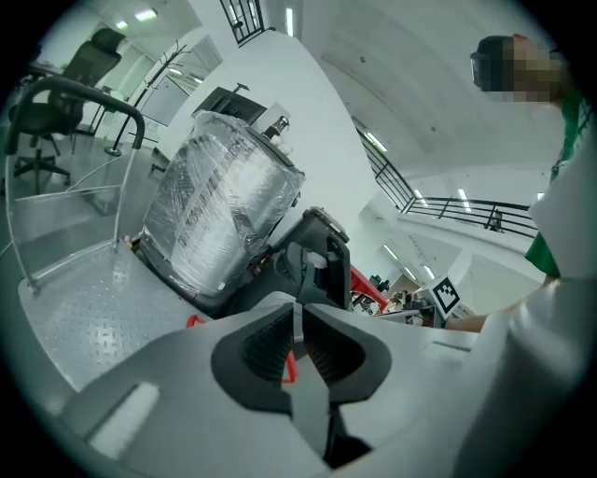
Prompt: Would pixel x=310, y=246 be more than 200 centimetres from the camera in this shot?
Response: No.

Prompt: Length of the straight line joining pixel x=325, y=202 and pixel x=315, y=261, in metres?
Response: 1.369 metres.

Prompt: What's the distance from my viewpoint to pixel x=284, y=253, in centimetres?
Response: 79.3 centimetres.

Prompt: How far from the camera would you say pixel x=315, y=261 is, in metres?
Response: 0.948 metres.

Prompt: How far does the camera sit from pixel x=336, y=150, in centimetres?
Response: 191.9 centimetres.

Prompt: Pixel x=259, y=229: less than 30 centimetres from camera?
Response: No.

